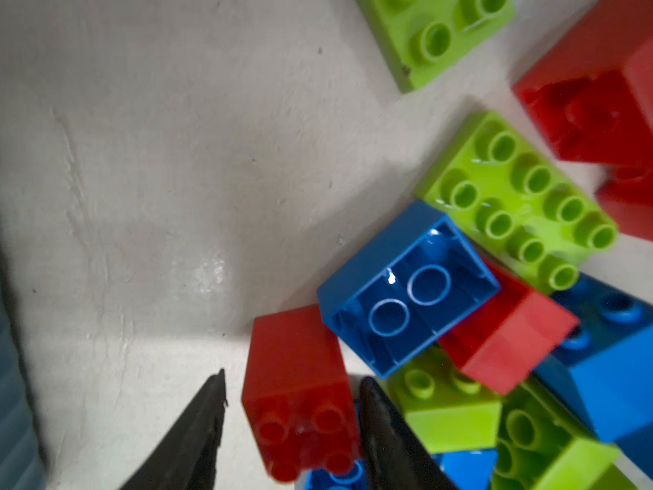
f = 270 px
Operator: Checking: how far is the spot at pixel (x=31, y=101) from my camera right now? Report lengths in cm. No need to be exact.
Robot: Its depth is about 8 centimeters.
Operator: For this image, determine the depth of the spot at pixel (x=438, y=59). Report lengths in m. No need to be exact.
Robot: Around 0.08 meters.
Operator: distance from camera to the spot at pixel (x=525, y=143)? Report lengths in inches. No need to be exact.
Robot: Somewhere near 4 inches.
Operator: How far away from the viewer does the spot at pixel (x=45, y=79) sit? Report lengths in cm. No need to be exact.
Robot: It's 8 centimeters away.
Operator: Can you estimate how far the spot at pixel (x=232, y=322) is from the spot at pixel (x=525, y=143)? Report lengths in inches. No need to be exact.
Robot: It comes to 5 inches.
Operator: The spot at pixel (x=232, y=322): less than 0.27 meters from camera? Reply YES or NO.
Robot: YES
